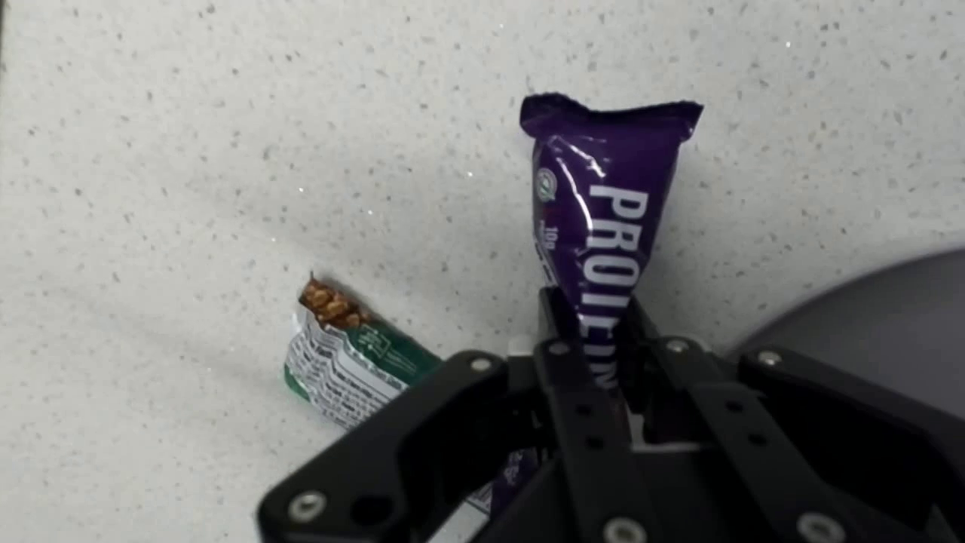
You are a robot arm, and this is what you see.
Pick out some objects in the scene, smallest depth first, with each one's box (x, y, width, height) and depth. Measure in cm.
1. gray plate: [727, 250, 238, 169], 20.5 cm
2. green snack bar: [284, 277, 205, 236], 21.1 cm

